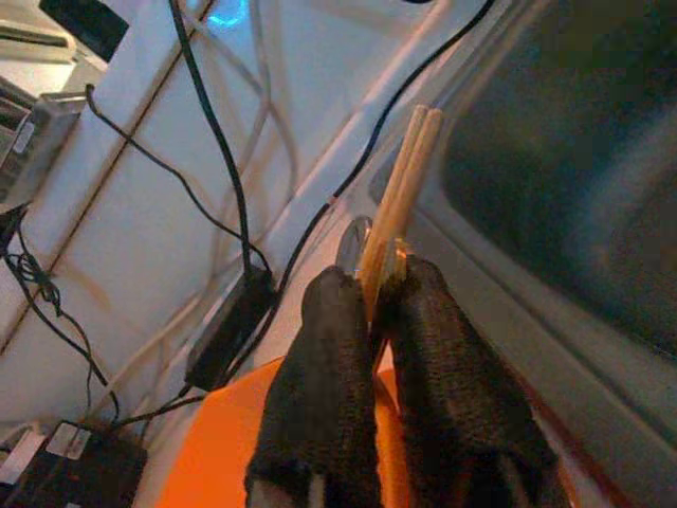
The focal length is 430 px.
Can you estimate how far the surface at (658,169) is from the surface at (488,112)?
146 mm.
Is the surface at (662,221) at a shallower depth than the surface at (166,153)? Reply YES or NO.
YES.
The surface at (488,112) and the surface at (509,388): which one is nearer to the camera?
The surface at (509,388).
